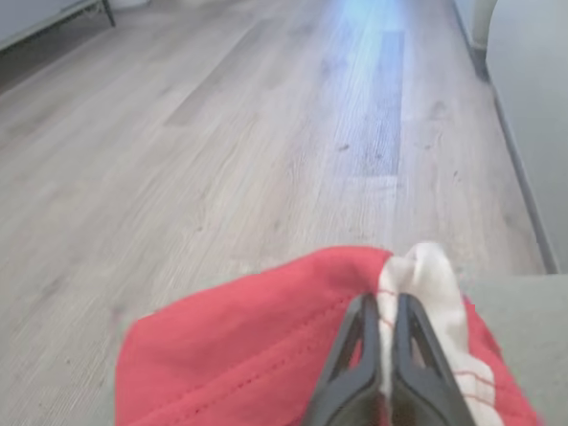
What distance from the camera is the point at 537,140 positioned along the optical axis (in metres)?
0.767

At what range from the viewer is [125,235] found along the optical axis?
1.106 metres

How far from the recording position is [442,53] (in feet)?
5.924

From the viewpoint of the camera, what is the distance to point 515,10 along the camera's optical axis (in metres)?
1.077

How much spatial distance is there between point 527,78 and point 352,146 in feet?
1.667

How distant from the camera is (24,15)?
2.076 metres

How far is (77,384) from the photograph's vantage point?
0.787m

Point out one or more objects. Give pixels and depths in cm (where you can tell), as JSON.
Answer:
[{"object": "wooden floor", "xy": [56, 192], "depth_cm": 131.4}, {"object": "garment", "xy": [230, 404]}]

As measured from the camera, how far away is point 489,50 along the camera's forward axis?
50.12 inches

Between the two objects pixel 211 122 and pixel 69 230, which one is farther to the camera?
pixel 211 122

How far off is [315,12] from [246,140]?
1357 millimetres

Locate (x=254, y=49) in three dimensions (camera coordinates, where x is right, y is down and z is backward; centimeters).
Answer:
(-10.9, -66.9, -208.1)

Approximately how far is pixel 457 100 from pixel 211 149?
75.7 cm

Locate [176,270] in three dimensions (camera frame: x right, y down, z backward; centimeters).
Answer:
(-20.6, 11.6, -97.5)

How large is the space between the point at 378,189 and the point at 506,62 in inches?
16.68

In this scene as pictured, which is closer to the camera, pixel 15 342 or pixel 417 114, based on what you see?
pixel 15 342

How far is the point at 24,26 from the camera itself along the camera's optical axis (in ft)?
6.786

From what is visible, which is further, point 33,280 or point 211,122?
point 211,122
